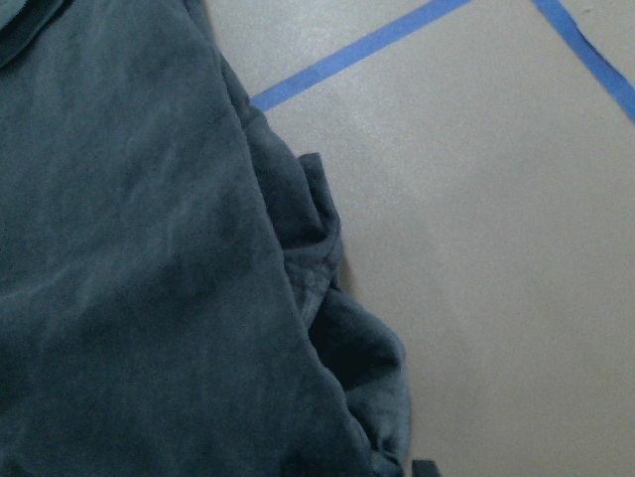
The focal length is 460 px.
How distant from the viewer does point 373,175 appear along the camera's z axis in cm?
19.9

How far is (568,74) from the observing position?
19.8 centimetres

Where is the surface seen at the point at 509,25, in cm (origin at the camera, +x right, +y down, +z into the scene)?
(8.7, -9.6, 20.8)

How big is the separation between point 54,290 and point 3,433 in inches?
2.25

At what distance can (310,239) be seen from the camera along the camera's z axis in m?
0.171

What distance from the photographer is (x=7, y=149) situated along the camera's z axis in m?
0.218

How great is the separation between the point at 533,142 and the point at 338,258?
3.84 inches

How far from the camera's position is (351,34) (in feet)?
0.719

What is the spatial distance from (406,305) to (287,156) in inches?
2.95

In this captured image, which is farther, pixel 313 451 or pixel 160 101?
pixel 160 101

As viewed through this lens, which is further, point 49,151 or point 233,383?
point 49,151

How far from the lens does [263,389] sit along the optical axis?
155 millimetres

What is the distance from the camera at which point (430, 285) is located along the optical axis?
0.183 meters

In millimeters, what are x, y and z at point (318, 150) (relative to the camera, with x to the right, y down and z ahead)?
(0, -39, 205)

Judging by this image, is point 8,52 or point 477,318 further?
point 8,52

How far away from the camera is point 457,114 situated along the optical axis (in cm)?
20.1

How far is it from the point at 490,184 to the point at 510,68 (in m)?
0.056

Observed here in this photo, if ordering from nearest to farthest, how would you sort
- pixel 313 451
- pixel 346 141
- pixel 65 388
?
1. pixel 313 451
2. pixel 65 388
3. pixel 346 141

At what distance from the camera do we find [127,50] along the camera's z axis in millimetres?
200

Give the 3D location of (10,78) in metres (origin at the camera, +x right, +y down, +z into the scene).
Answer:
(-0.155, -0.080, 0.230)

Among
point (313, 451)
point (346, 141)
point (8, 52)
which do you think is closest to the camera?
point (313, 451)

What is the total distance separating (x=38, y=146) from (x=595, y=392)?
0.255 meters
